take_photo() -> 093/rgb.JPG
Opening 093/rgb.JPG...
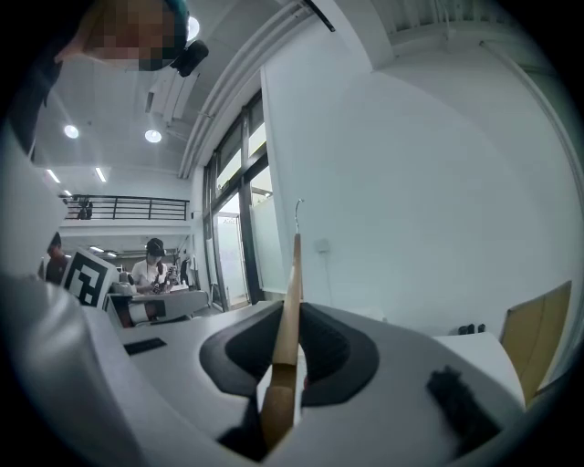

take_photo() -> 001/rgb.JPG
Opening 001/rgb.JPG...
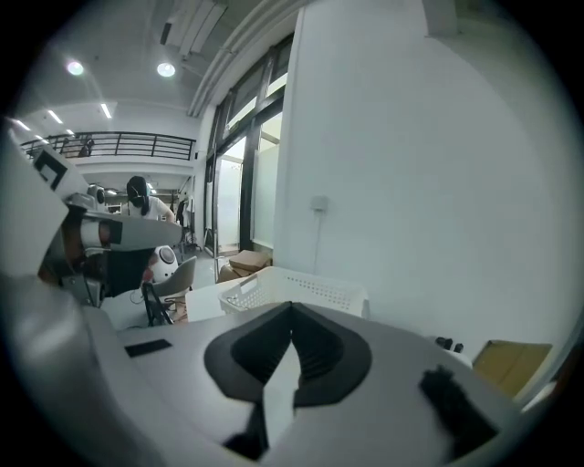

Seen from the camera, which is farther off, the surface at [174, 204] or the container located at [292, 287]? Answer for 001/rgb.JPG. It's the surface at [174, 204].
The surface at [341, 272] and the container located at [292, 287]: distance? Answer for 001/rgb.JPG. I get 35.2 cm.
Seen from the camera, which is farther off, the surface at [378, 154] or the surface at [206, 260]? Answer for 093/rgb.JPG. The surface at [206, 260] is more distant.
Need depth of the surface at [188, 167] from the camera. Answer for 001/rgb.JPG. It's 382.5 cm away.
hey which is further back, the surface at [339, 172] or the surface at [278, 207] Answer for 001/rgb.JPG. It's the surface at [278, 207].
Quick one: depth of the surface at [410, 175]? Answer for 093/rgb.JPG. The depth is 55.0 cm.
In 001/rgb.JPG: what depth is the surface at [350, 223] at 68.0 cm.
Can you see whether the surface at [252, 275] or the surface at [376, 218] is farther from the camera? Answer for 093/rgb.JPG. The surface at [252, 275] is the farther one.
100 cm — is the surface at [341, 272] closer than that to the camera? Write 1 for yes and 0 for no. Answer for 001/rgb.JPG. 1
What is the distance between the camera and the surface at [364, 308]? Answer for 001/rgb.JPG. It's 30.1 cm away.
